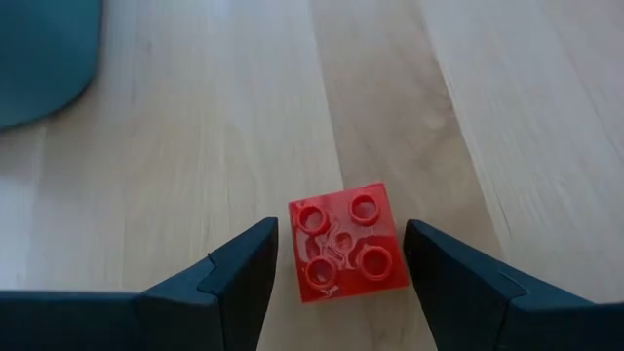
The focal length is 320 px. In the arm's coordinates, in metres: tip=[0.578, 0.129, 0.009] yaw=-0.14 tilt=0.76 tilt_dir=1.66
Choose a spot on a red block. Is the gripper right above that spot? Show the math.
Red block: pixel (349, 263)
Where the gripper would land: (344, 233)
Error right in the image ≈ 0.003 m
Error up in the image ≈ -0.012 m
Image right, in the arm's axes = (cos(yaw), sin(yaw)) = (cos(-0.14), sin(-0.14)) = (0.990, -0.140)
Image up, in the arm's axes = (-sin(yaw), cos(yaw)) = (0.140, 0.990)
Move = error right × image right + error up × image up = 0.003 × (0.990, -0.140) + (-0.012) × (0.140, 0.990) = (0.001, -0.012) m
New position = tip + move = (0.578, 0.129) + (0.001, -0.012) = (0.579, 0.117) m
Length of the move = √(0.001² + (-0.012)²) = 0.012 m
Lined up (within 0.02 m)? 0.012 < 0.02, so yes
